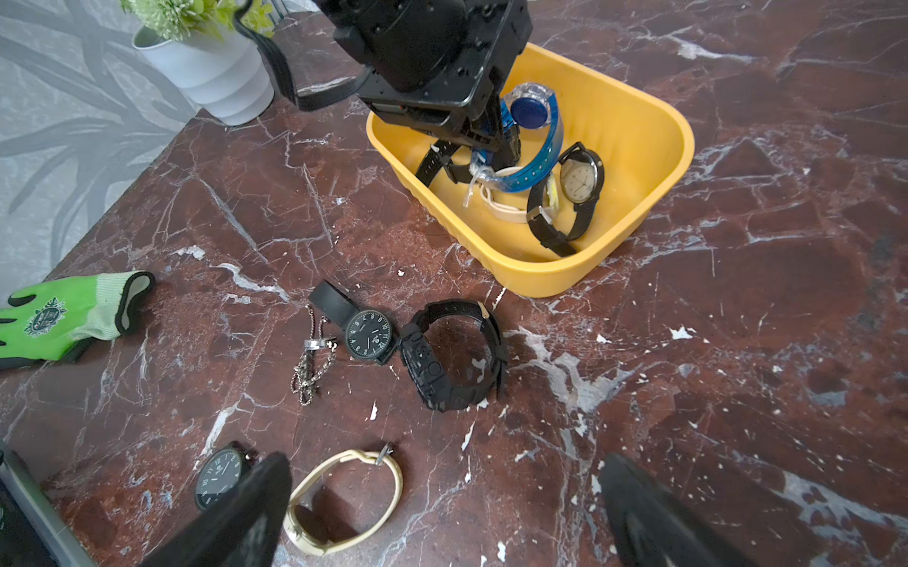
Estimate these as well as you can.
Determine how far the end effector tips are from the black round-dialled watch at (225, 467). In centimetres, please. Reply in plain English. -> The fingertips are 23.8 centimetres from the black round-dialled watch at (225, 467).
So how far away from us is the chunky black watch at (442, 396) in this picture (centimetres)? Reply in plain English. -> 19.7 centimetres from the camera.
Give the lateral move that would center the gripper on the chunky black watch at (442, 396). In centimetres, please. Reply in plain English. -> Should be 0.2 centimetres left.
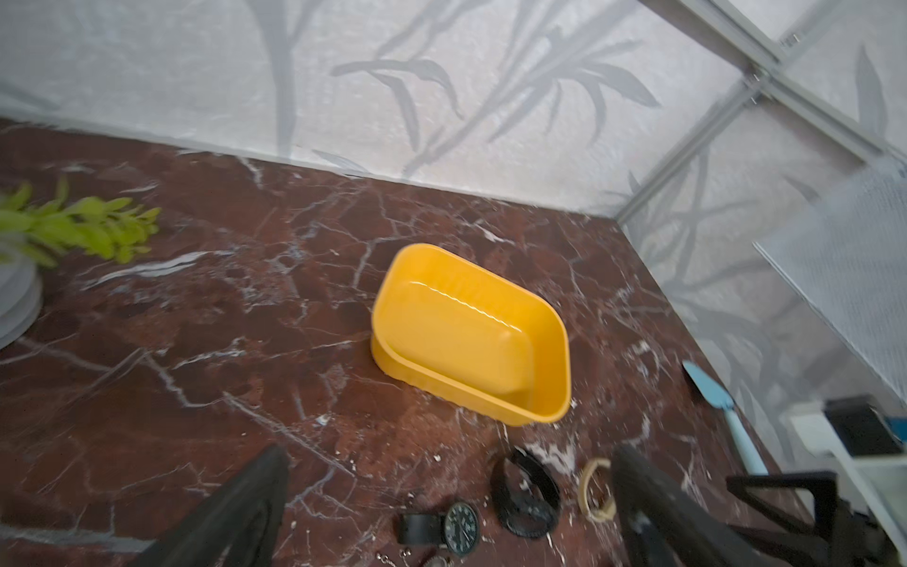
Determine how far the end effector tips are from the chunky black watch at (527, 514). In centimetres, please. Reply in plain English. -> The fingertips are 26.7 centimetres from the chunky black watch at (527, 514).
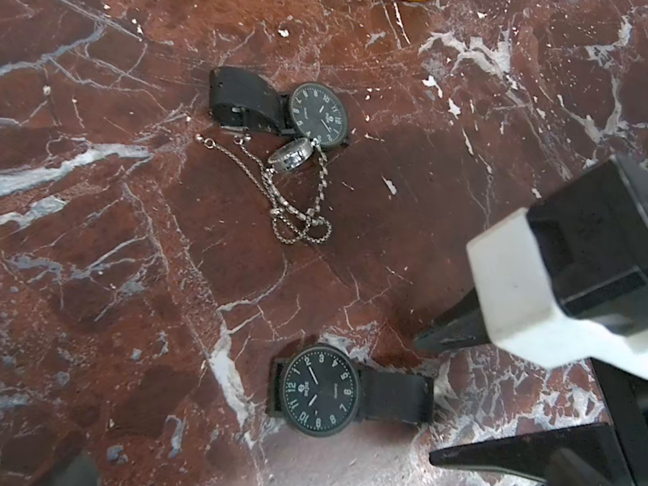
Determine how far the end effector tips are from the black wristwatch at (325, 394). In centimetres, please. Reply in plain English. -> The fingertips are 12.4 centimetres from the black wristwatch at (325, 394).
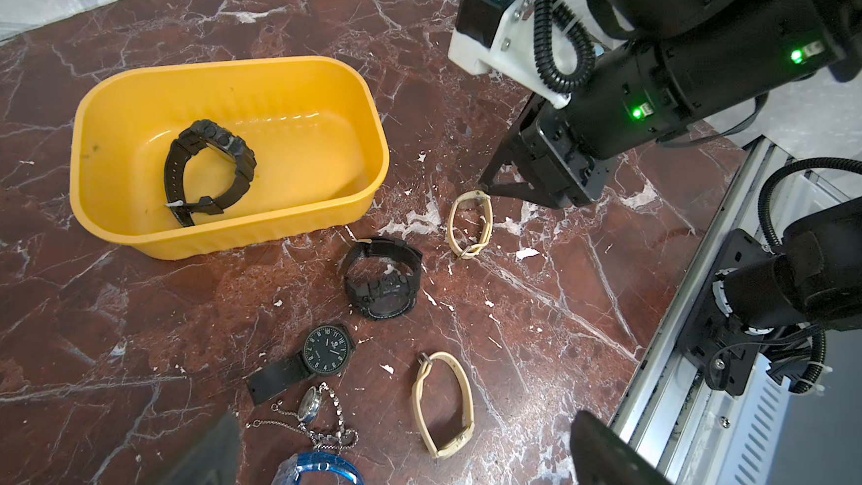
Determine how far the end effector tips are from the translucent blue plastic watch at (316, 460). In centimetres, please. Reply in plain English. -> The fingertips are 18.4 centimetres from the translucent blue plastic watch at (316, 460).
